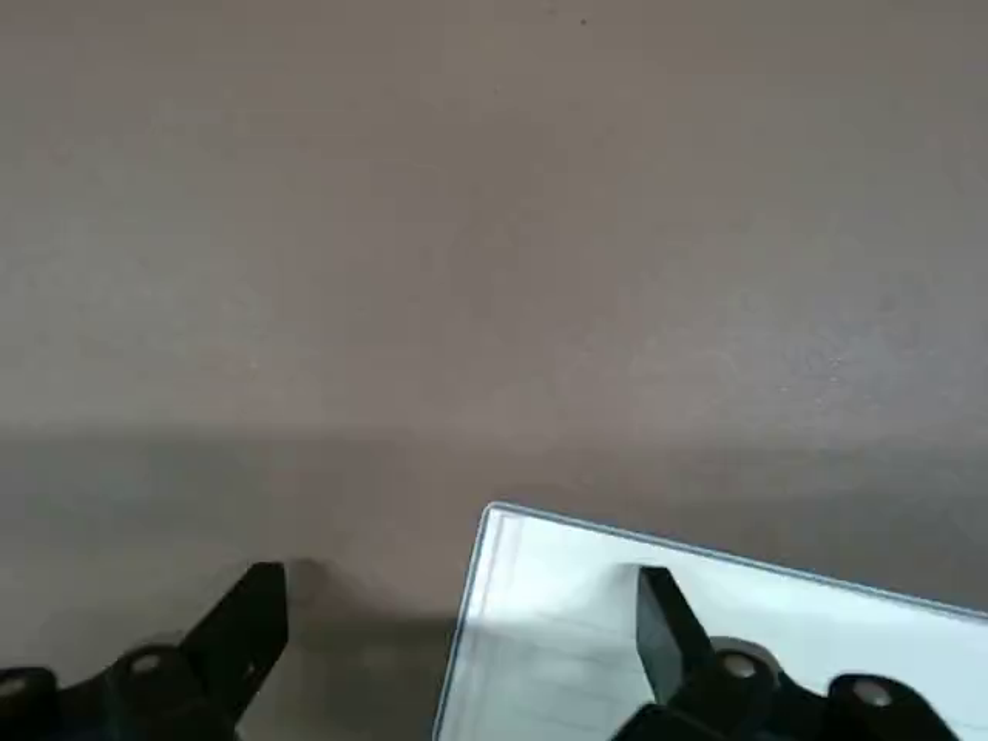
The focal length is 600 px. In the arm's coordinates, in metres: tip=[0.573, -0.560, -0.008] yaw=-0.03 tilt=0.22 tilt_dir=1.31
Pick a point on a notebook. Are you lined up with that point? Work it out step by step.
Notebook: pixel (544, 659)
Where the gripper would land: (465, 573)
Error right in the picture ≈ 0.020 m
Error up in the picture ≈ -0.018 m
Picture right, in the arm's axes = (cos(yaw), sin(yaw)) = (cos(-0.03), sin(-0.03)) = (1.000, -0.030)
Picture up, in the arm's axes = (-sin(yaw), cos(yaw)) = (0.030, 1.000)
Move = error right · picture right + error up · picture up = 0.020 · (1.000, -0.030) + (-0.018) · (0.030, 1.000) = (0.019, -0.019) m
Goal = tip + move = (0.573, -0.560) + (0.019, -0.019) = (0.592, -0.579) m
Distance to move = √(0.019² + (-0.019)²) = 0.027 m
Lined up (within 0.02 m)? 0.027 ≥ 0.02, so no
